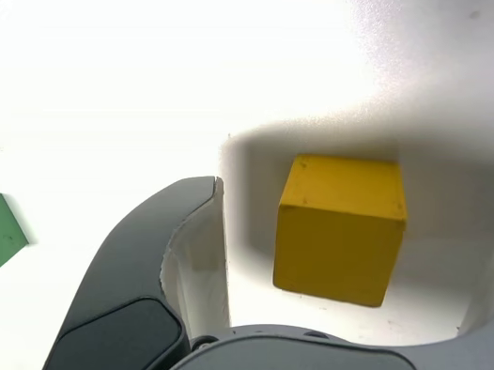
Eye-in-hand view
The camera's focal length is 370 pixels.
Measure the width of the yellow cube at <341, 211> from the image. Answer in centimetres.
Close to 4 cm.
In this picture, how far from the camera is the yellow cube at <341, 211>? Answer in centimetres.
About 12 cm.
